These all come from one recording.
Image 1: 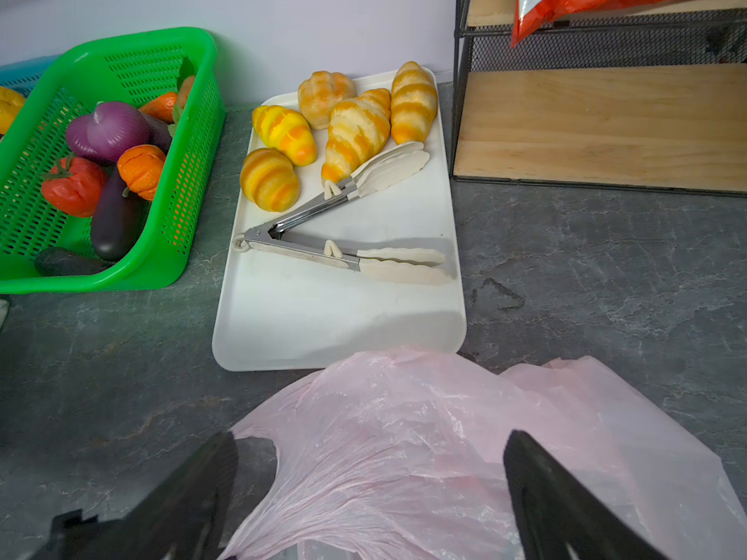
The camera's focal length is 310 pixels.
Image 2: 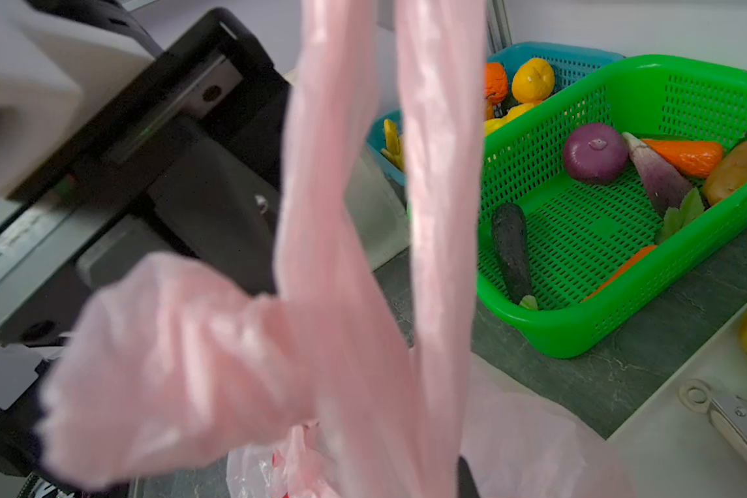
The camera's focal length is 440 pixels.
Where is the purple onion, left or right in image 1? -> left
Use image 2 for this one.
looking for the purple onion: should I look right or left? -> right
